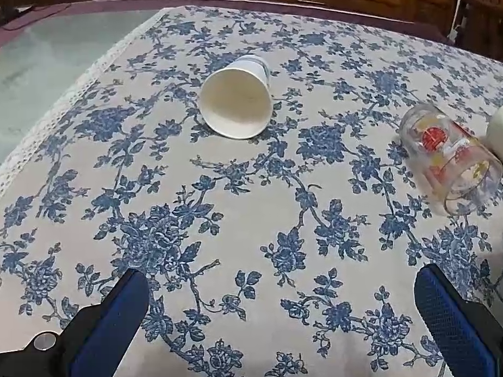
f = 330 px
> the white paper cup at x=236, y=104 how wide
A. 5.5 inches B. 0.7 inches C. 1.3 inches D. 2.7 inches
D.
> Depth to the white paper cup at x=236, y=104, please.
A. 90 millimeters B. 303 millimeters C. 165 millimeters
B.
